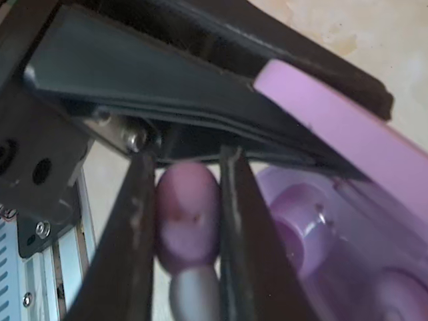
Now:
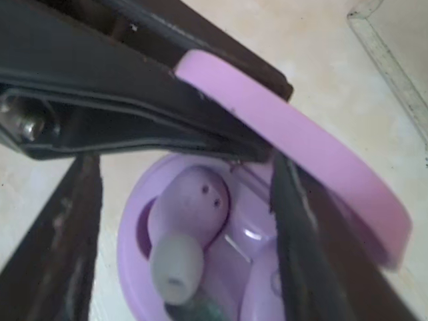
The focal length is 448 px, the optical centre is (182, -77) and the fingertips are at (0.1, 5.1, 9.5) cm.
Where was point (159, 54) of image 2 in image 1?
[241, 65]
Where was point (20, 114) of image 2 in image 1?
[123, 127]
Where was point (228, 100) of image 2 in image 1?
[307, 117]
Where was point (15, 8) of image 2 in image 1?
[94, 30]
